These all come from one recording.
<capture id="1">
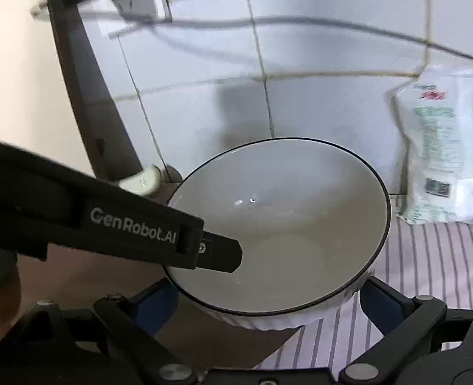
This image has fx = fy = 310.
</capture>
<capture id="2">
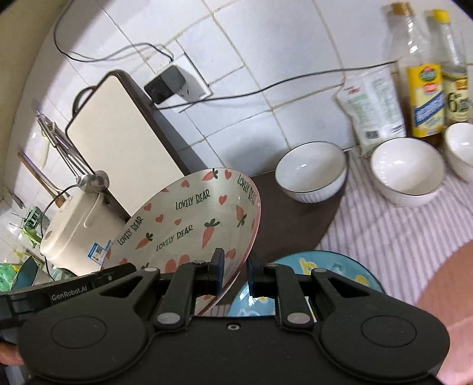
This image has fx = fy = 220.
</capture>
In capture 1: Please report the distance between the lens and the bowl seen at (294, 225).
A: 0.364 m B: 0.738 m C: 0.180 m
C
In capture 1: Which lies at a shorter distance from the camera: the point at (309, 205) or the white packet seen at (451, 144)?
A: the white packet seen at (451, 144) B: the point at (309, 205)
B
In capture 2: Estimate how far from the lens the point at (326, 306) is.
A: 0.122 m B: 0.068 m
B
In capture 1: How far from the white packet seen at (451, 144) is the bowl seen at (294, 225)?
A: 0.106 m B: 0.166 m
B
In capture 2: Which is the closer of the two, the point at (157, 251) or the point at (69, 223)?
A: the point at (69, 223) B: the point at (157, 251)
B
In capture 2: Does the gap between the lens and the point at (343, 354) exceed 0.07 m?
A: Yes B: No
B
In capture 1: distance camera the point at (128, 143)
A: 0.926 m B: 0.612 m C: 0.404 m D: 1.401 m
C
